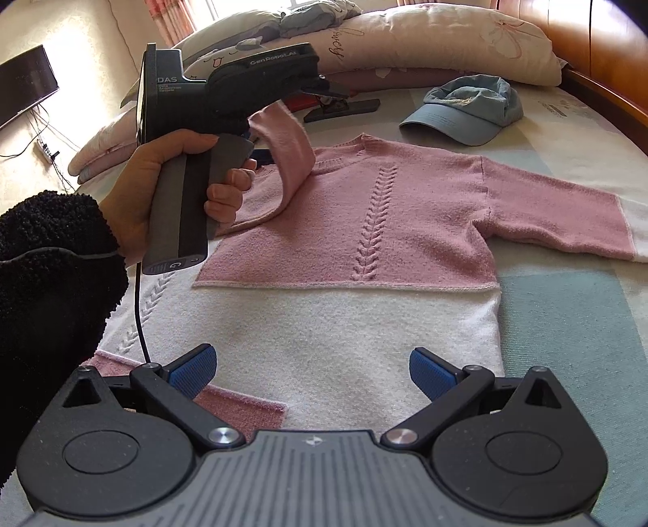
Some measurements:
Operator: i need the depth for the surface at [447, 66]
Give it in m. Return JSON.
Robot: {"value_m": 0.534}
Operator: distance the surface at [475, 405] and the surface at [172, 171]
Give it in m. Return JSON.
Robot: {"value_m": 0.213}
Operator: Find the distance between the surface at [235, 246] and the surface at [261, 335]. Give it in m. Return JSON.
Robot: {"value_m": 0.125}
